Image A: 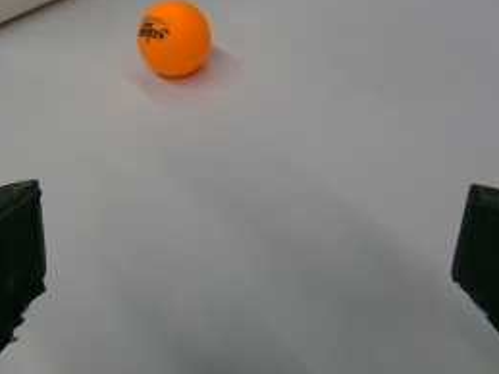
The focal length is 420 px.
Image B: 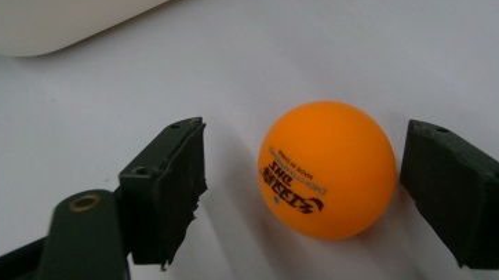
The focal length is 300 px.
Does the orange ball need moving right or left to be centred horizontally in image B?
left
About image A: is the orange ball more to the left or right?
left
